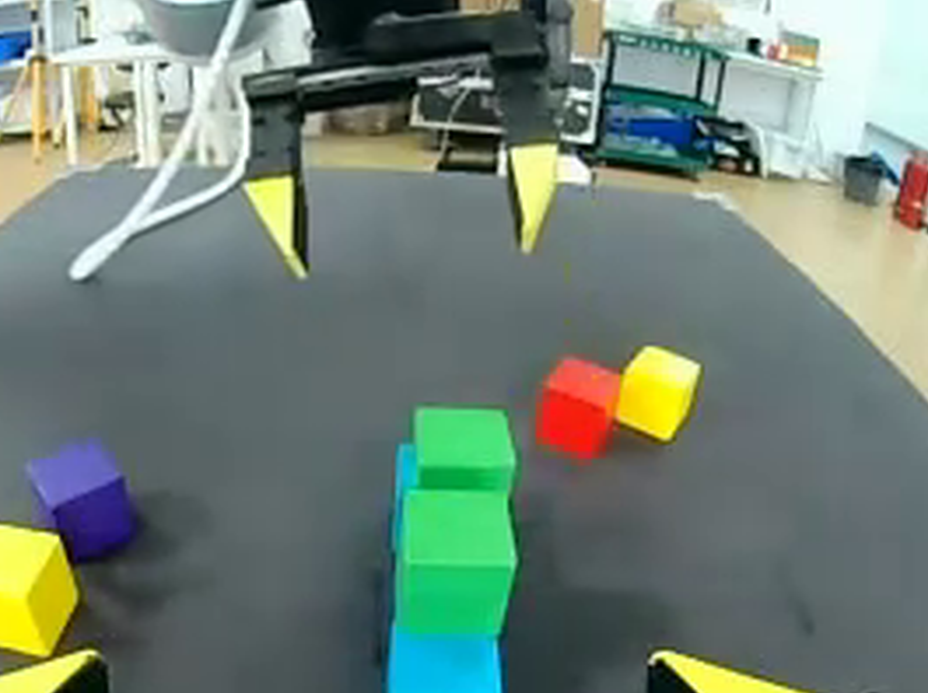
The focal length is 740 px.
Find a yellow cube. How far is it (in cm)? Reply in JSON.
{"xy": [660, 390], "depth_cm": 33.5}
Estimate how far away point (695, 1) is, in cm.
372.8
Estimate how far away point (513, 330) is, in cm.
42.7
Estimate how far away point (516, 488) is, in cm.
30.7
